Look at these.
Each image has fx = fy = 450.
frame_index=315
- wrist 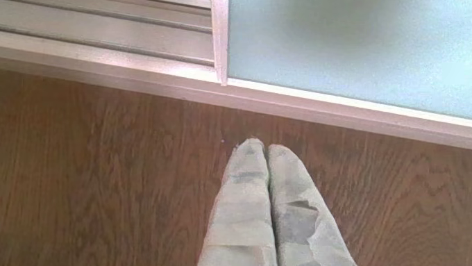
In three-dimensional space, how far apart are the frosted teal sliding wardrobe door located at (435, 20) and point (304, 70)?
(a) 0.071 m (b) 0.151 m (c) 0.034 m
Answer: (b) 0.151 m
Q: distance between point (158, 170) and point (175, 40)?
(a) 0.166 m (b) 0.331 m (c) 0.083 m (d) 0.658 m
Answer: (a) 0.166 m
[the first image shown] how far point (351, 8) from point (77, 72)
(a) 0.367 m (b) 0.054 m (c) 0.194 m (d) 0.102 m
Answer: (a) 0.367 m
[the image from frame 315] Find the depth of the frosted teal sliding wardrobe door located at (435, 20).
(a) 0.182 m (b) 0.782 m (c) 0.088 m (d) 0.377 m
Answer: (d) 0.377 m
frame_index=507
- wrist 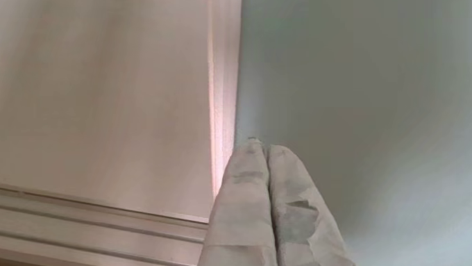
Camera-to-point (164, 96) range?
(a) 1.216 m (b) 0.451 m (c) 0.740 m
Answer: (c) 0.740 m
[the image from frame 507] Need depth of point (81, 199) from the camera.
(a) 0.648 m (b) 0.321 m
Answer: (a) 0.648 m
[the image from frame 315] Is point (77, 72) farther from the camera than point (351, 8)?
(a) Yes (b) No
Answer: (a) Yes
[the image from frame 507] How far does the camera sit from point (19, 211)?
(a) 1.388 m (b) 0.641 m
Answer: (b) 0.641 m
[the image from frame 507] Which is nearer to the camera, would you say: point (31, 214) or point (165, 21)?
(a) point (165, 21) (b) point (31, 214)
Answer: (b) point (31, 214)
